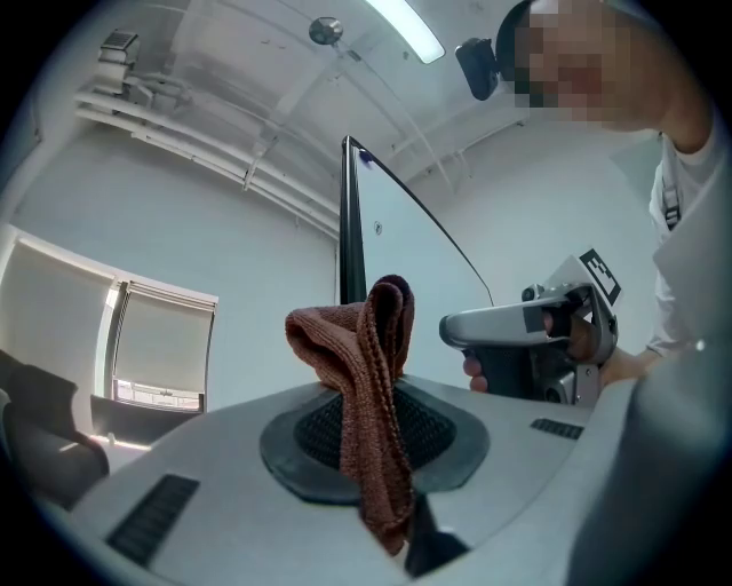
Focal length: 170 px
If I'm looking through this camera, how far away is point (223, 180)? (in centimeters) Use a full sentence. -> The camera sees point (223, 180) at a depth of 119.3 cm.
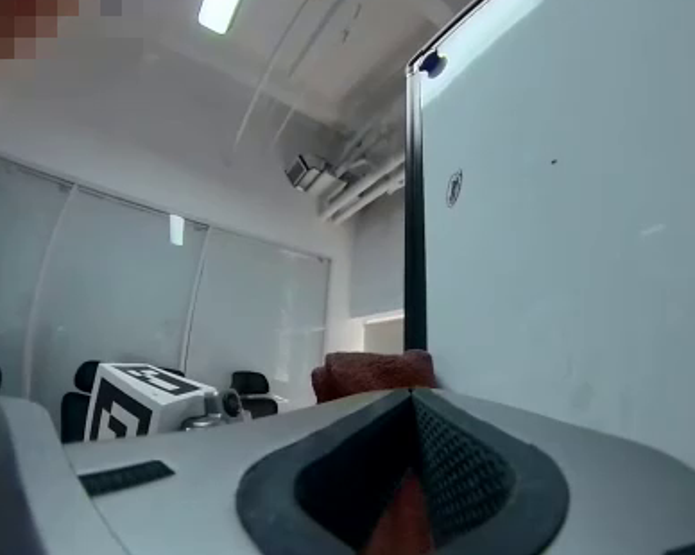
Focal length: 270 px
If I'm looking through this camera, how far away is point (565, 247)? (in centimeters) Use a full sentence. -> The camera sees point (565, 247) at a depth of 9.4 cm.
